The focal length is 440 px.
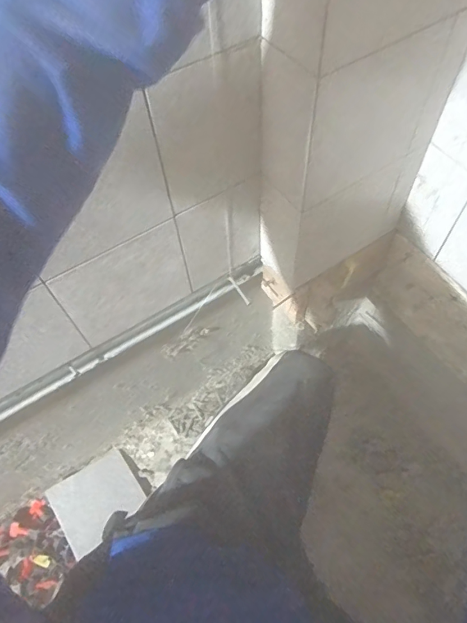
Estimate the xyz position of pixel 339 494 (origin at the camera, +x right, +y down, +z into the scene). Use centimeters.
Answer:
(19.4, 33.4, 80.5)

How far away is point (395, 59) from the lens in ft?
1.213

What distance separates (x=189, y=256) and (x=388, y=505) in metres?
0.570

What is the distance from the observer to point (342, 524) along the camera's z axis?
0.780 meters

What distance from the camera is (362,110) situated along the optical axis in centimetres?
39.7

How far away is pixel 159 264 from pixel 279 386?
25.7cm

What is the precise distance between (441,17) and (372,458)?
2.269 ft

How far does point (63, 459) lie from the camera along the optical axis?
2.518 feet

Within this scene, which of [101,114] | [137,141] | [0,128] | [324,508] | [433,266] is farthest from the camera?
[324,508]

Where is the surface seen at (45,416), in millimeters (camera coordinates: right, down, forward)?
(-270, 151, 633)

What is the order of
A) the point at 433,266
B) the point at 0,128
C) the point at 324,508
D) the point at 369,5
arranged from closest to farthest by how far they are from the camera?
the point at 0,128 → the point at 369,5 → the point at 433,266 → the point at 324,508

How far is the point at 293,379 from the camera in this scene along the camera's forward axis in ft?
2.114

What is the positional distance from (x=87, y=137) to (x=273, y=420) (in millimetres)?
455

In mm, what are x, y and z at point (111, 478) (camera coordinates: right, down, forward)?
(-220, 301, 799)

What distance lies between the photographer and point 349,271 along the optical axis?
0.595m

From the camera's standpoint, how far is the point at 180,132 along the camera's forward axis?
1.310ft

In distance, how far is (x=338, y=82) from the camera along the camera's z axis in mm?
353

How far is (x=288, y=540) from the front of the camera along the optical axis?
21.59 inches

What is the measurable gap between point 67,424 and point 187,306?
273 millimetres

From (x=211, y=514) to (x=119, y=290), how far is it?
0.294 metres

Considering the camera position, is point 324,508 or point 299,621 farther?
point 324,508

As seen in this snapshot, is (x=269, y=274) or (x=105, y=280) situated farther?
(x=269, y=274)

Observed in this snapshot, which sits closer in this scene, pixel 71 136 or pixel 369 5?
pixel 71 136
